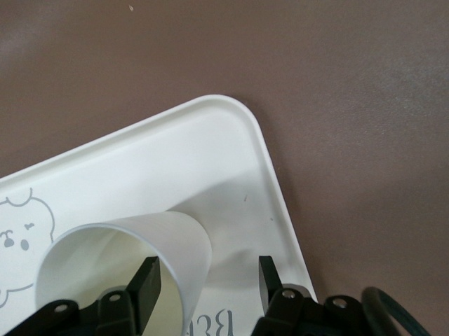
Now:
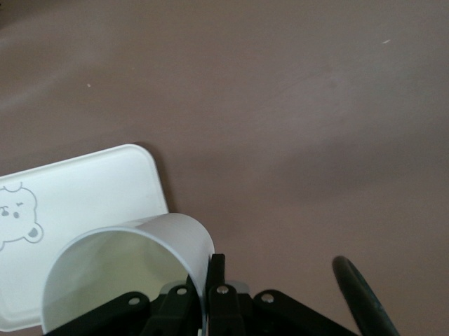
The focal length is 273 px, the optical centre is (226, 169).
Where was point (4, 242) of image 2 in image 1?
[8, 292]
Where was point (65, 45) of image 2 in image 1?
out of view
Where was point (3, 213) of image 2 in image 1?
[5, 243]
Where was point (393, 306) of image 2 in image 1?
out of view
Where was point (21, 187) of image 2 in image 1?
[31, 197]
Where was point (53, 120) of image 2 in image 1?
[77, 77]
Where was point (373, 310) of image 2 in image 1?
on the gripper
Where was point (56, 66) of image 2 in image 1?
out of view
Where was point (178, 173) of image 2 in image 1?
[306, 145]
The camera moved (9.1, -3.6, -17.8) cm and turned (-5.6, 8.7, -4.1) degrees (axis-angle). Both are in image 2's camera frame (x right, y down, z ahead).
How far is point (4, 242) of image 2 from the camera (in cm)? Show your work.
Same point in image 1: (8, 292)
Lens distortion: small
Without the rotation = (8, 292) rotated by (5.6, -8.7, 4.1) degrees = (-68, 258)
Disparity in x = -68 − 4 = -72 px
Pixels from centre = -68 − 226 = -294 px
Depth = (focal length × move right − pixels from centre × move ahead) ÷ disparity = (273 × 9.1 − (-294) × (-17.8)) ÷ (-72) = (2484.3 − 5233.2) ÷ (-72) = -2748.9 ÷ (-72) = 38.2 cm
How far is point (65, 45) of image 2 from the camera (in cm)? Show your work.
Same point in image 1: out of view, so can't triangulate
Depth ≈ 35.1 cm
